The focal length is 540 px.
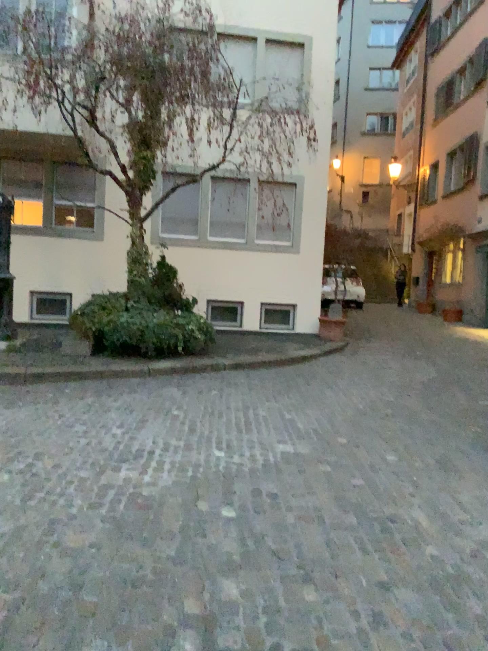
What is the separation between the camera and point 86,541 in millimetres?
2516

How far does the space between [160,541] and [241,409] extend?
2.43 m

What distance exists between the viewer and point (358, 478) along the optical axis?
11.7 ft

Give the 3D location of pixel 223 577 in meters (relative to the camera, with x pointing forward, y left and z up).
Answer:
(2.31, 0.08, -1.11)

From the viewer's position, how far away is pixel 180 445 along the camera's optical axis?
13.0 ft

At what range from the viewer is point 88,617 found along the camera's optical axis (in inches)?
78.2

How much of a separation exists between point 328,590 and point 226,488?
3.66ft

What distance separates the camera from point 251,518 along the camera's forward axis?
2.87m

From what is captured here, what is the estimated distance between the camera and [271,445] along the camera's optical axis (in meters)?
4.07

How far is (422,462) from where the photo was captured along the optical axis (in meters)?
3.94

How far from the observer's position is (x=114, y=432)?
13.5 feet

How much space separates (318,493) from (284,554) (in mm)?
804

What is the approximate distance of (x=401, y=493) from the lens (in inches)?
132

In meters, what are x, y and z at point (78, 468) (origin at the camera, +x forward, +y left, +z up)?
(3.44, 1.05, -0.96)

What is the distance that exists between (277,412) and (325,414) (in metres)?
0.43

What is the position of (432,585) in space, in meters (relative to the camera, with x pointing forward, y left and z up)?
(2.36, -0.83, -1.17)
